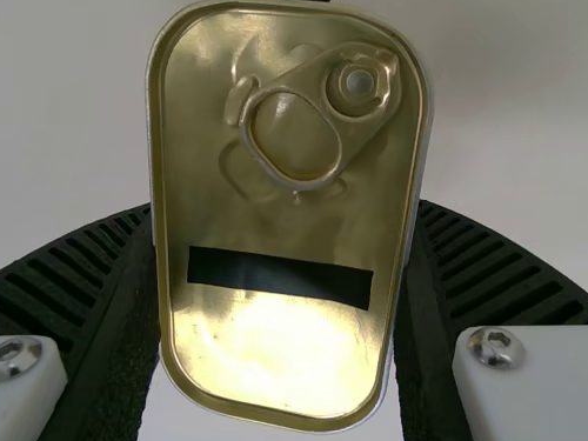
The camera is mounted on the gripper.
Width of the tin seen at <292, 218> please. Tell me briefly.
To grasp the tin seen at <292, 218>, the gripper must open about 53 mm.
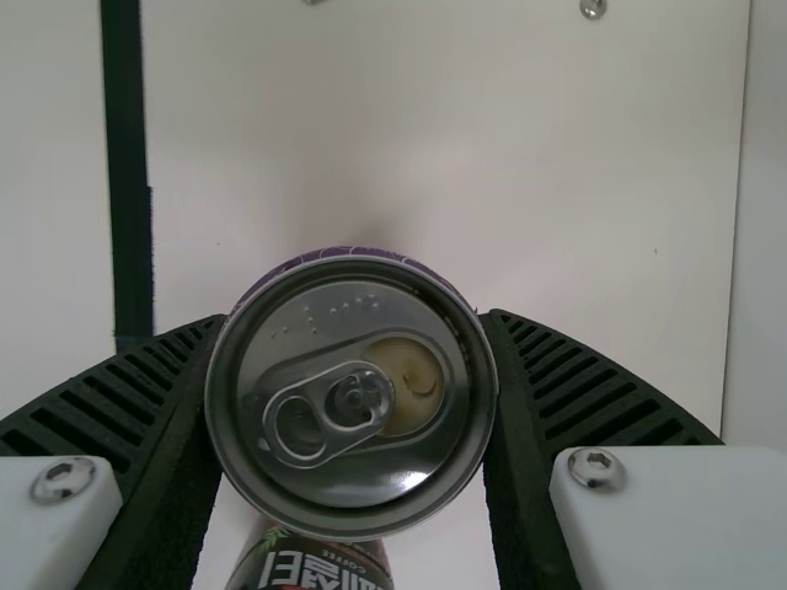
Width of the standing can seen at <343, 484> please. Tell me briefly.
To grasp the standing can seen at <343, 484>, the gripper must open about 54 mm.
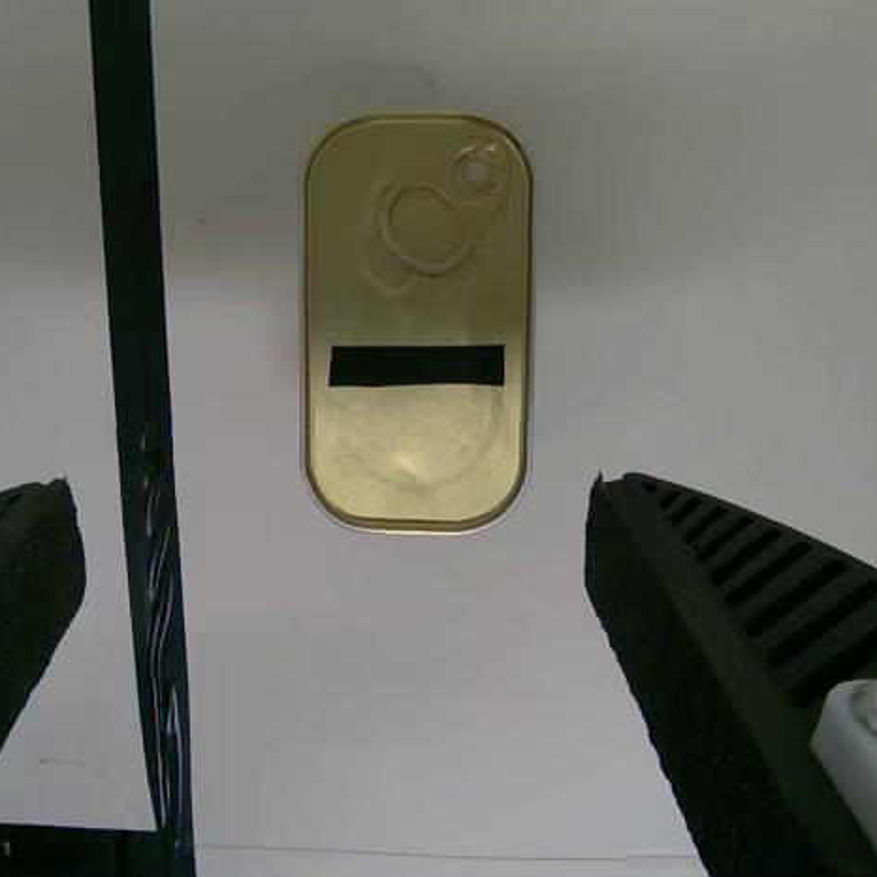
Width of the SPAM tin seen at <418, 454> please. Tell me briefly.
To grasp the SPAM tin seen at <418, 454>, the gripper must open about 55 mm.
